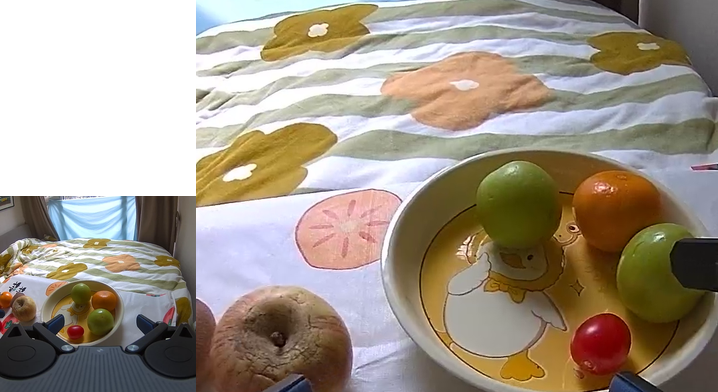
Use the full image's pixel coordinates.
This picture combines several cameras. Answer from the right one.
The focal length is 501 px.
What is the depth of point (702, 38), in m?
1.028
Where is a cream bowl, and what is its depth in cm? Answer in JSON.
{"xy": [402, 270], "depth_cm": 28.2}
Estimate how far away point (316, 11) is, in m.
1.104
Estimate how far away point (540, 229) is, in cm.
29.4
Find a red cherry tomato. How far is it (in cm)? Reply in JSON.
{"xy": [598, 342], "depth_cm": 24.1}
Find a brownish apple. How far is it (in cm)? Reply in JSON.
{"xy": [279, 338], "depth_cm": 21.6}
